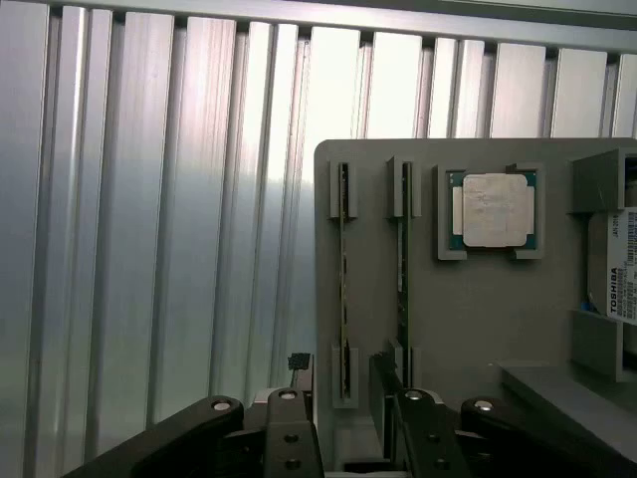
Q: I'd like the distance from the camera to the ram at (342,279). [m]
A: 0.238
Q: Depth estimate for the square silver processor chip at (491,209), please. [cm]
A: 23.1
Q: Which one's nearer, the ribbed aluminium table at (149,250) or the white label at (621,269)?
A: white label
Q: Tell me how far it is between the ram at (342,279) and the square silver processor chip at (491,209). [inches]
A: 3.8
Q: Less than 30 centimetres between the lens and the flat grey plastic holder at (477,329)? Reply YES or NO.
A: YES
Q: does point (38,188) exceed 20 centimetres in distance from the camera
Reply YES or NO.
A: YES
